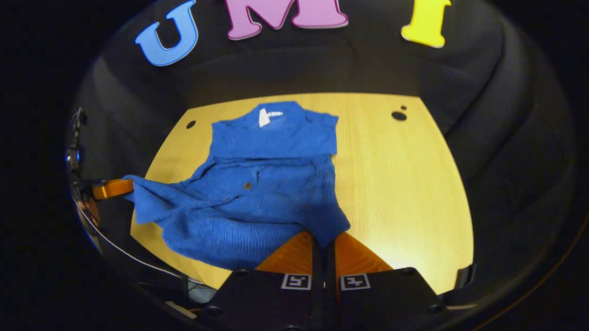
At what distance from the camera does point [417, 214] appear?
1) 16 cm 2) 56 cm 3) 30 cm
3) 30 cm
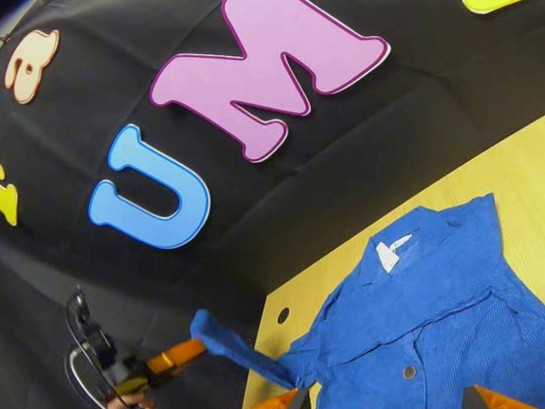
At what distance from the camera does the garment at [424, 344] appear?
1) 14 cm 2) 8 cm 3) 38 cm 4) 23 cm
3) 38 cm
